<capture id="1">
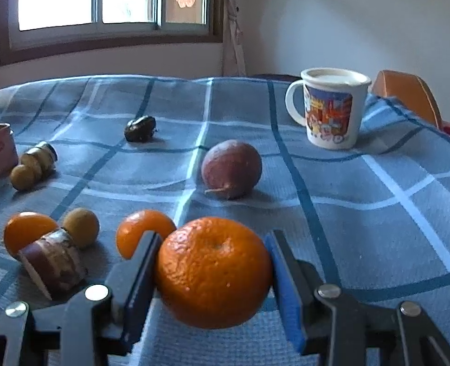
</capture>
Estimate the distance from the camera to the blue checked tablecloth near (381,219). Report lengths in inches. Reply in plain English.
8.7 in from the camera.
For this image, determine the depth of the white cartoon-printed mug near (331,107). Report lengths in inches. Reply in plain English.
Around 13.0 in.
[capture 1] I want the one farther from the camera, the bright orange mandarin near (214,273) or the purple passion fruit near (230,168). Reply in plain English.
The purple passion fruit is more distant.
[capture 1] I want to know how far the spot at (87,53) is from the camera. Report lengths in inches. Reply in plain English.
Roughly 51.3 in.
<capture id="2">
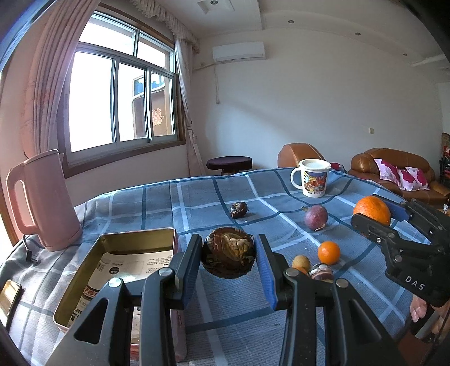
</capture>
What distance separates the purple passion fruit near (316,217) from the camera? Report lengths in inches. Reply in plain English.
I'd estimate 11.5 in.
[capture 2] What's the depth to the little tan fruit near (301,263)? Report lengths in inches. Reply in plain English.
Depth: 8.1 in.
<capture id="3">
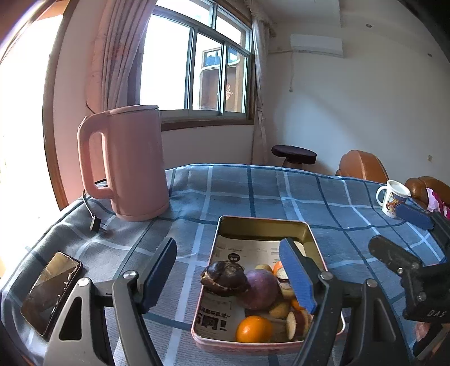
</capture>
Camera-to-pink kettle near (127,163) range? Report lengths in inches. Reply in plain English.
I'd estimate 11.0 in.
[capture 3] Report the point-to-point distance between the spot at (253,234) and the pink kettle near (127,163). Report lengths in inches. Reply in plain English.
~10.3 in
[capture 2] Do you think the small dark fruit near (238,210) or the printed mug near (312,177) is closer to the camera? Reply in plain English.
It's the small dark fruit.
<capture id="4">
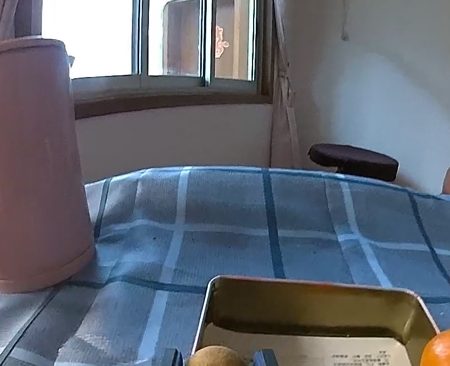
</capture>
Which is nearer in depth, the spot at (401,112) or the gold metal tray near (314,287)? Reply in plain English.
the gold metal tray near (314,287)
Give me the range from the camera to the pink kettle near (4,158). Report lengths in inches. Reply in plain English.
9.5 in.
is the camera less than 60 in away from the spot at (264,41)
No.
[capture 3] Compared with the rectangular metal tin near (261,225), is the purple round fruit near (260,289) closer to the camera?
Yes.
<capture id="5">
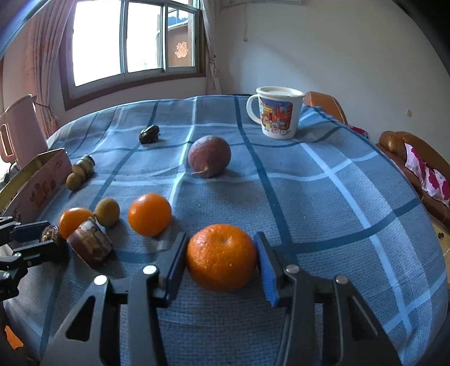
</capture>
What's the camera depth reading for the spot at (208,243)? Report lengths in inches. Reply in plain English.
It's 3.8 in away.
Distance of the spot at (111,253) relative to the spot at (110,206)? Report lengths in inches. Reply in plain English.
roughly 1.8 in
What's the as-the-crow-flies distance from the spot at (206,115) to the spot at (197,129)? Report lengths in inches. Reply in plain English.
2.3 in
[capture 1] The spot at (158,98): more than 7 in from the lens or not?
Yes.
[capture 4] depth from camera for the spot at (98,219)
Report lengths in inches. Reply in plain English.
Roughly 15.4 in from the viewpoint.
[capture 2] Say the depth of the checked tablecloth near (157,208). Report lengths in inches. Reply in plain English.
Maybe 16.5 in.
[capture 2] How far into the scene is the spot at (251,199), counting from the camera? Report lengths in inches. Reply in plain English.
Close to 18.8 in.
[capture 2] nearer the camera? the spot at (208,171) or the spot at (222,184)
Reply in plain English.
The spot at (222,184) is closest.
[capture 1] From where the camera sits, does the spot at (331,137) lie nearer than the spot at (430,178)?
No.
